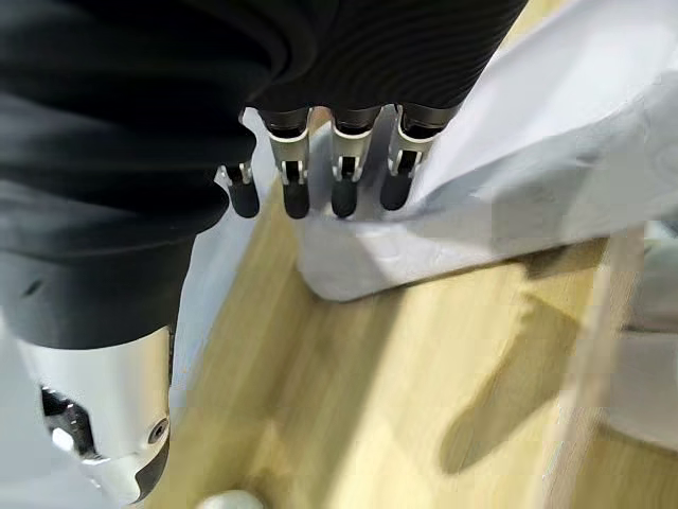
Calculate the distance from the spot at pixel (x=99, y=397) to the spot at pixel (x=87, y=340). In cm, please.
1.5 centimeters
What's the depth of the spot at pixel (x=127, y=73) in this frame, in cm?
4.4 centimeters
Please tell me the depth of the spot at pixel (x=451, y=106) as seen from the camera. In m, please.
0.092 meters
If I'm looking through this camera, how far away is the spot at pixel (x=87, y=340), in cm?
6.3 centimeters
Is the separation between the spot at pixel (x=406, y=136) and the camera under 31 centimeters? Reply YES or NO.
YES
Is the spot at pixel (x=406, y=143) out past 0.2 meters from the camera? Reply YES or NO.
NO
